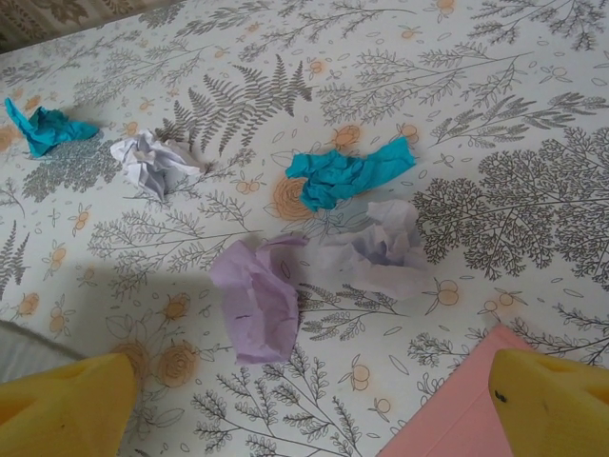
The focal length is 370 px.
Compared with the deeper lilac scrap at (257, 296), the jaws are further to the right in the image.
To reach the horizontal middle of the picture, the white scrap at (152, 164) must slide right.
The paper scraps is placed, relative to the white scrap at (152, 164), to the right in this shot.
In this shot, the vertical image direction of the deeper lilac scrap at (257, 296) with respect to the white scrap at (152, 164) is down.
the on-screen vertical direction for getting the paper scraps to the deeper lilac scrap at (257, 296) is down
